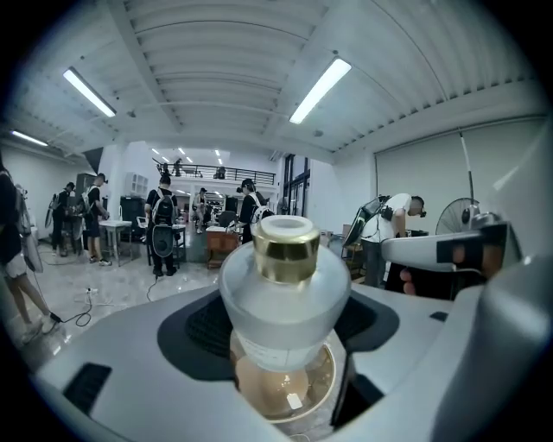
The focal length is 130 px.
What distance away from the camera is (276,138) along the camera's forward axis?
2617mm

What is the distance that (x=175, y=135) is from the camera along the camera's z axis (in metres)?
2.043

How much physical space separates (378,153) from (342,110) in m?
1.271

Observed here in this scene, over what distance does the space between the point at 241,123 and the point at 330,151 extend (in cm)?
227.2

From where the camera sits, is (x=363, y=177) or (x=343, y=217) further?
(x=343, y=217)

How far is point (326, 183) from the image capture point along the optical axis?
3544mm

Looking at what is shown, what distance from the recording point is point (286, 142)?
8.863ft

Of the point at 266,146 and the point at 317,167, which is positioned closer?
the point at 266,146

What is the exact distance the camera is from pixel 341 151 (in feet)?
9.248

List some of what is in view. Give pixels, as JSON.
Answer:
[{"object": "shiny gold collar", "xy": [286, 253]}, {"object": "small container", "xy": [284, 298]}]

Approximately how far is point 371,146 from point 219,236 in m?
3.372

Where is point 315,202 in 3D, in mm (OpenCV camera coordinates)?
(1204, -553, 4042)

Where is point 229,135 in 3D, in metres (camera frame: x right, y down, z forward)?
(-1.005, -1.737, 2.331)

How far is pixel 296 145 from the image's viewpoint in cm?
278.3

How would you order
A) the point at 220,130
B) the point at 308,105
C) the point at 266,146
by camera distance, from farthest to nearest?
the point at 266,146, the point at 220,130, the point at 308,105

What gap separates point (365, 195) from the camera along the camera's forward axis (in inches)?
91.54

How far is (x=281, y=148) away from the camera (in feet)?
8.976

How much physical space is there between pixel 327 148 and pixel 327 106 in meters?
1.409
